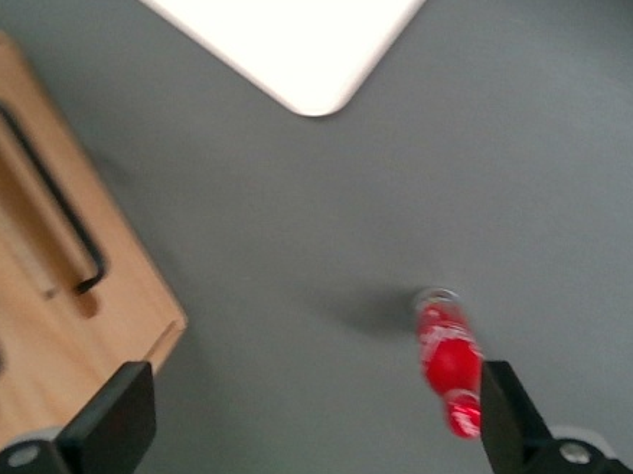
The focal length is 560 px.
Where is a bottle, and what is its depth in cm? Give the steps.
Location: (449, 353)
Edge pixels: (421, 366), (482, 359)
Size in the image = √((482 - 421)² + (366 - 359)²) = 61 px
True size ≈ 5.1 cm
Depth = focal length × true size / size in the image = 560 × 5.1 / 61 = 46.8 cm
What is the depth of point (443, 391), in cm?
43.9
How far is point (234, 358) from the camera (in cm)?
60.4
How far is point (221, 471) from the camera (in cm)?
63.5
